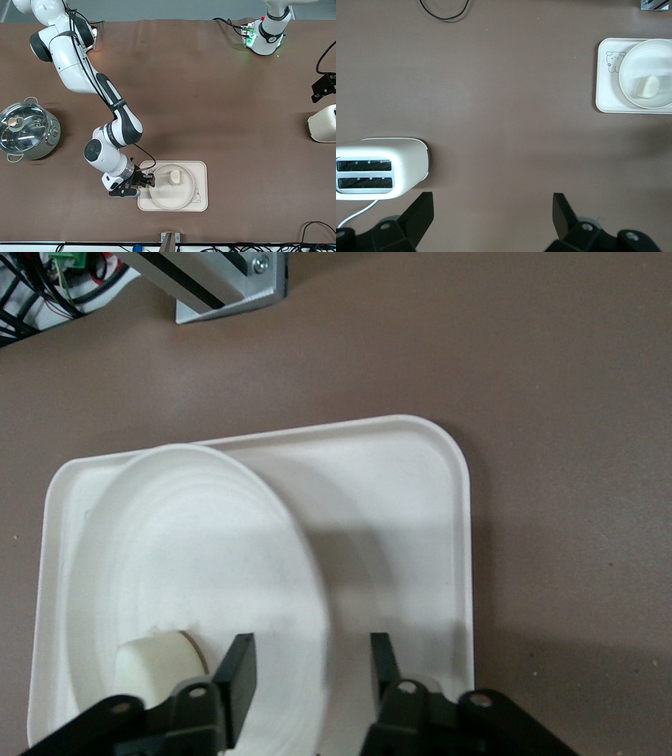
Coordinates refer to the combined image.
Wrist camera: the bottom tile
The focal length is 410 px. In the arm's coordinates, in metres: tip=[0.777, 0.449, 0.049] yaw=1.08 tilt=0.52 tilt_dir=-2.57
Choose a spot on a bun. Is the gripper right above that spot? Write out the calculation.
Bun: at (157, 667)
Going straight down, the gripper lands at: (349, 636)
Error right in the picture ≈ -0.088 m
Error up in the picture ≈ -0.015 m
Picture right, in the arm's axes = (cos(yaw), sin(yaw)) = (cos(1.08), sin(1.08)) = (0.471, 0.882)
Picture up, in the arm's axes = (-sin(yaw), cos(yaw)) = (-0.882, 0.471)
Move = error right × picture right + error up × picture up = -0.088 × (0.471, 0.882) + (-0.015) × (-0.882, 0.471) = (-0.028, -0.085) m
New position = tip + move = (0.777, 0.449) + (-0.028, -0.085) = (0.749, 0.364) m
Length of the move = √((-0.028)² + (-0.085)²) = 0.089 m
Lined up (within 0.02 m)? 0.089 ≥ 0.02, so no
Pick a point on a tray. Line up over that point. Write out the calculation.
Tray: at (408, 514)
Going straight down, the gripper lands at: (349, 636)
Error right in the picture ≈ 0.030 m
Error up in the picture ≈ 0.058 m
Picture right, in the arm's axes = (cos(yaw), sin(yaw)) = (cos(1.08), sin(1.08)) = (0.471, 0.882)
Picture up, in the arm's axes = (-sin(yaw), cos(yaw)) = (-0.882, 0.471)
Move = error right × picture right + error up × picture up = 0.030 × (0.471, 0.882) + 0.058 × (-0.882, 0.471) = (-0.037, 0.054) m
New position = tip + move = (0.777, 0.449) + (-0.037, 0.054) = (0.740, 0.503) m
Length of the move = √((-0.037)² + 0.054²) = 0.065 m
Lined up before the move (within 0.02 m)? 0.065 ≥ 0.02, so no
